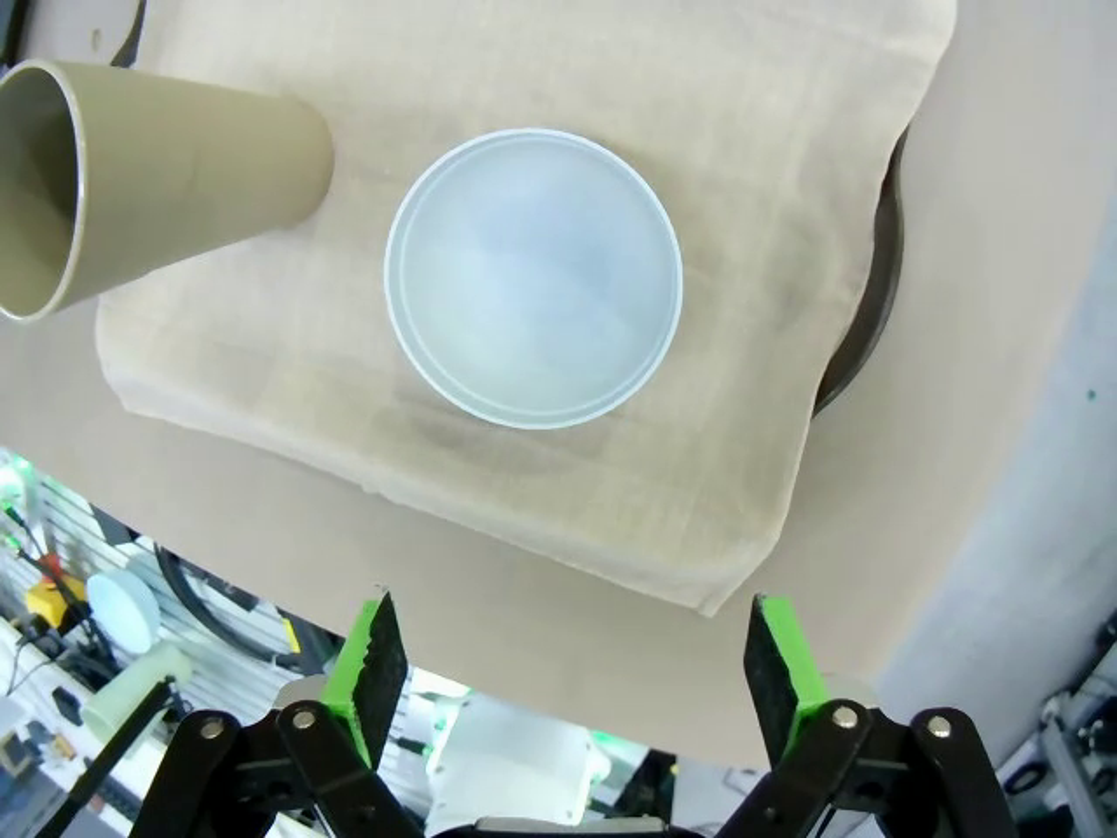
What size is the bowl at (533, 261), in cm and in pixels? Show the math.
True span ≈ 11.5 cm
Edges: (533, 130), (533, 428)
Span in pixels = 428 - 130 = 298 px
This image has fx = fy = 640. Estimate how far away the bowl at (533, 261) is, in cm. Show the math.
Distance from the camera = focal length * true span / span in pixels = 640 * 11.5 / 298 = 24.7 cm
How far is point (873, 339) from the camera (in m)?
0.23
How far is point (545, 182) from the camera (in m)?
0.25
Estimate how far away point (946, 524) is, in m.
0.29
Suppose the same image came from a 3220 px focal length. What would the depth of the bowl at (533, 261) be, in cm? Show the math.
Distance from the camera = focal length * true span / span in pixels = 3220 * 11.5 / 298 = 124.3 cm
